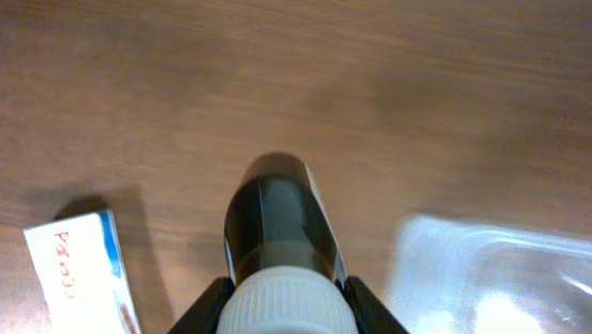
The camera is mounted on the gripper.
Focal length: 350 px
* **the spot at pixel column 419, row 152 depth (from camera):** 10.6 in
* **point-to-point distance the spot at pixel column 497, row 121–the spot at pixel column 306, row 140:** 6.0 in
* **the spot at pixel column 242, row 290 observed depth:** 3.0 in
* **camera range to the spot at pixel column 497, row 121:** 10.7 in
* **the spot at pixel column 66, row 37 camera depth:** 9.9 in
* **depth to the spot at pixel column 306, row 140:** 10.3 in
* **depth reading for the spot at pixel column 145, row 121:** 10.1 in
